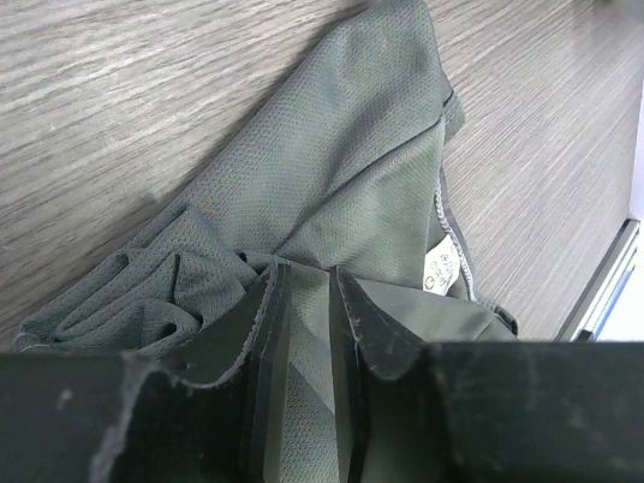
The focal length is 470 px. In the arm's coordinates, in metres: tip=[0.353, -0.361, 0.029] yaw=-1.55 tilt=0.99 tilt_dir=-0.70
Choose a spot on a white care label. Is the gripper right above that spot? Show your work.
White care label: at (441, 262)
Going straight down, the gripper lands at: (276, 267)
Offset right in the picture ≈ 0.099 m
Offset up in the picture ≈ -0.018 m
Picture right, in the arm's axes = (cos(yaw), sin(yaw)) = (cos(-1.55), sin(-1.55)) = (0.021, -1.000)
Picture up, in the arm's axes = (-sin(yaw), cos(yaw)) = (1.000, 0.021)
Move = offset right × picture right + offset up × picture up = 0.099 × (0.021, -1.000) + (-0.018) × (1.000, 0.021) = (-0.016, -0.099) m
New position = tip + move = (0.353, -0.361) + (-0.016, -0.099) = (0.337, -0.460) m
Length of the move = √((-0.016)² + (-0.099)²) = 0.100 m
Lined up (within 0.02 m)? 0.100 ≥ 0.02, so no
